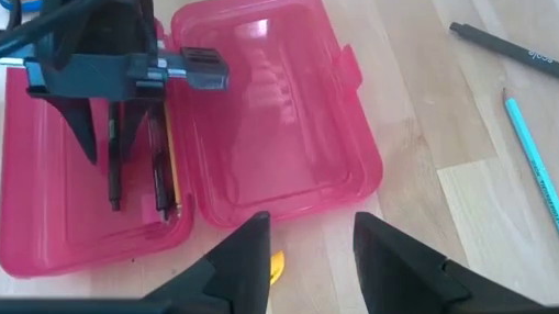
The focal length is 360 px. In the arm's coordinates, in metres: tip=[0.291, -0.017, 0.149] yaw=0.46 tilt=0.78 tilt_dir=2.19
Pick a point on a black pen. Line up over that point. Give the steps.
Black pen: pixel (541, 63)
Going straight down, the gripper lands at: (326, 287)
Offset right in the image ≈ 0.177 m
Offset up in the image ≈ 0.164 m
Image right, in the arm's axes = (cos(yaw), sin(yaw)) = (cos(0.46), sin(0.46)) = (0.896, 0.444)
Image up, in the arm's axes = (-sin(yaw), cos(yaw)) = (-0.444, 0.896)
Move = offset right · image right + offset up · image up = 0.177 · (0.896, 0.444) + 0.164 · (-0.444, 0.896) = (0.086, 0.226) m
Target = tip + move = (0.291, -0.017) + (0.086, 0.226) = (0.377, 0.209) m
Length of the move = √(0.086² + 0.226²) = 0.242 m
Already lined up (within 0.02 m)? 0.242 ≥ 0.02, so no
